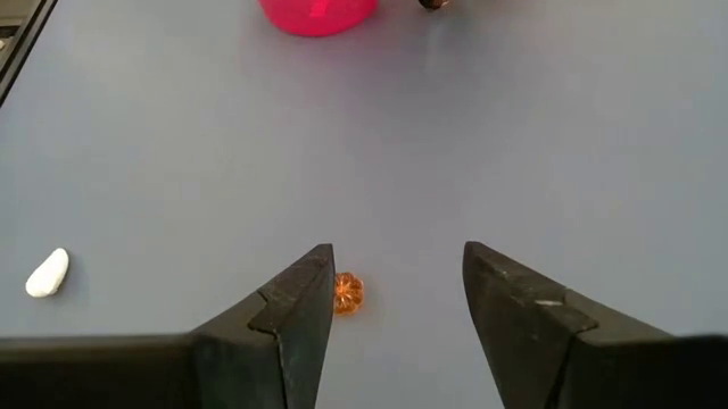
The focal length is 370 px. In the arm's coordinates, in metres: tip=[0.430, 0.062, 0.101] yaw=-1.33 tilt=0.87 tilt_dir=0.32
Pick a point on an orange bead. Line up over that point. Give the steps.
Orange bead: pixel (346, 292)
Going straight down, the gripper lands at: (396, 329)
Error right in the picture ≈ -0.027 m
Error up in the picture ≈ 0.018 m
Picture right, in the arm's axes = (cos(yaw), sin(yaw)) = (cos(-1.33), sin(-1.33)) = (0.238, -0.971)
Picture up, in the arm's axes = (-sin(yaw), cos(yaw)) = (0.971, 0.238)
Move = error right × picture right + error up × picture up = -0.027 × (0.238, -0.971) + 0.018 × (0.971, 0.238) = (0.011, 0.031) m
Goal = tip + move = (0.430, 0.062) + (0.011, 0.031) = (0.441, 0.093) m
Distance to move = √(0.011² + 0.031²) = 0.033 m
Lined up to begin with (within 0.02 m)? 0.033 ≥ 0.02, so no
